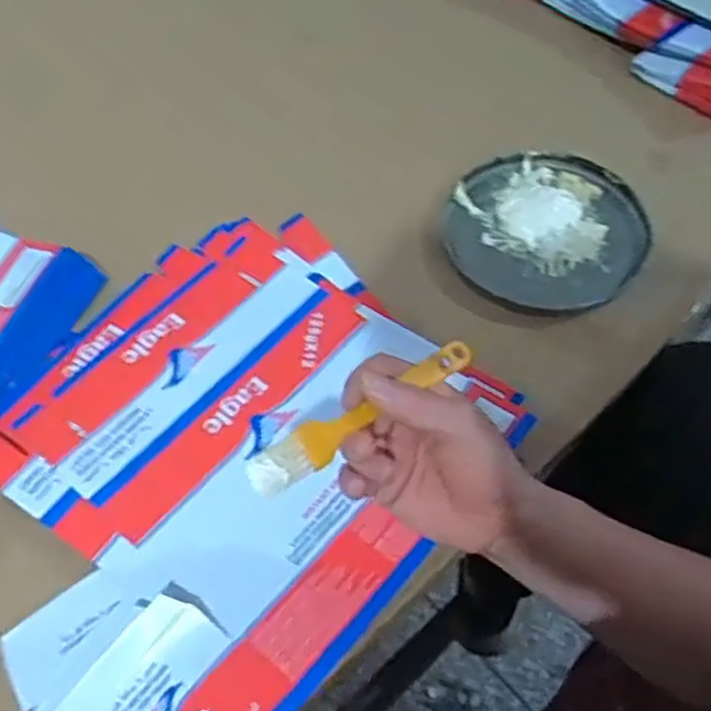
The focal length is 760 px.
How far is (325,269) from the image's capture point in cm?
63.4

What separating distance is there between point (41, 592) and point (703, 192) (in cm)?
61.8

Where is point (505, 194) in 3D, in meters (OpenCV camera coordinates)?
(0.131, -0.141, 0.666)

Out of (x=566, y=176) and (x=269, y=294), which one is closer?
(x=269, y=294)

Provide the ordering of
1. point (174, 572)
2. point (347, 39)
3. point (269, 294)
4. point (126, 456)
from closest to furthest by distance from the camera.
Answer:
point (174, 572)
point (126, 456)
point (269, 294)
point (347, 39)

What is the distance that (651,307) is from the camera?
0.60 meters

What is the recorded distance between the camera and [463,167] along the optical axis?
3.098 feet

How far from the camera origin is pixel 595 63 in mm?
767

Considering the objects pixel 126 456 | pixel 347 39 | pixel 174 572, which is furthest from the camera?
pixel 347 39

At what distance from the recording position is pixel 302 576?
472 millimetres

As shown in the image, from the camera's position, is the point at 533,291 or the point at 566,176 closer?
the point at 533,291

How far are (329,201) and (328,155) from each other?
3.35 inches

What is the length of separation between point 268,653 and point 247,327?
24.8 cm

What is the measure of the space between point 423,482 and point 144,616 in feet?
0.64

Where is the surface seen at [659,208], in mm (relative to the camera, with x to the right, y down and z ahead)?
(268, -129, 671)

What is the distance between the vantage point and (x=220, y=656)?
0.45 meters

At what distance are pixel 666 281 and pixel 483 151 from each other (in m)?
0.36

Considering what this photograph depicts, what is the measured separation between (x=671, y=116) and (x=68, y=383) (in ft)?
1.95

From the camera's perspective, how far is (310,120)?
0.96 metres

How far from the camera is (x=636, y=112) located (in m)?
0.74

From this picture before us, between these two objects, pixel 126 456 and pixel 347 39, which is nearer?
pixel 126 456

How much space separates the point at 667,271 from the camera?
2.049 feet

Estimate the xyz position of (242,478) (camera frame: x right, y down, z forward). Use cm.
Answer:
(-7.7, 8.4, 52.1)
